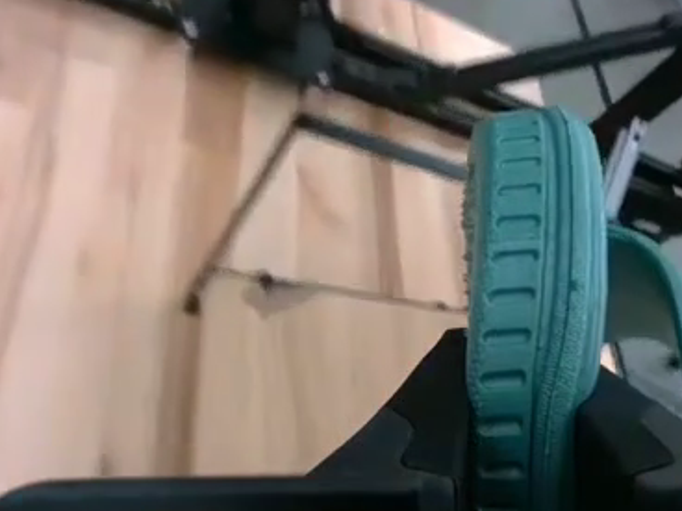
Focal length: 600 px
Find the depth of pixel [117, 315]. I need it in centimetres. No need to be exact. 37 centimeters
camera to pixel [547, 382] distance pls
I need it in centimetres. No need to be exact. 7 centimeters
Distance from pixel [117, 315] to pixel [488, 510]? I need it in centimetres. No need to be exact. 32 centimeters
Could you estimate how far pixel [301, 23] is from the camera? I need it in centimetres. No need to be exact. 49 centimeters
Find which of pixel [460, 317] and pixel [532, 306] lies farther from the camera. pixel [460, 317]
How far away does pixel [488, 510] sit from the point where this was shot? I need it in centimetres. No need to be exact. 8 centimeters
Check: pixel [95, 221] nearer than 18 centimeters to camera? no
